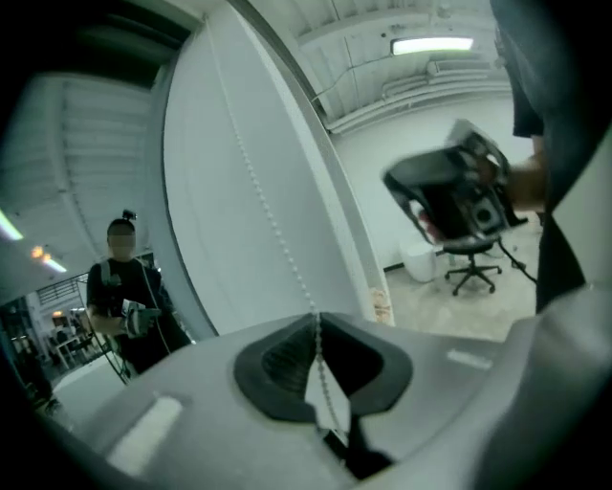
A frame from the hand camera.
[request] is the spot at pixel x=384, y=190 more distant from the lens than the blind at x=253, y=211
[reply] yes
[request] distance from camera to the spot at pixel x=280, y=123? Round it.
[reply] 14 cm
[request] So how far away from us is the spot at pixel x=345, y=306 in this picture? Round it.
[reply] 15 cm
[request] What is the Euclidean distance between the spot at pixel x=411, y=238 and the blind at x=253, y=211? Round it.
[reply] 251 cm
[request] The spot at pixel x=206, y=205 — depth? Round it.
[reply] 20 cm
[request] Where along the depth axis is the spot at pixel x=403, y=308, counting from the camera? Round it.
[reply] 131 cm
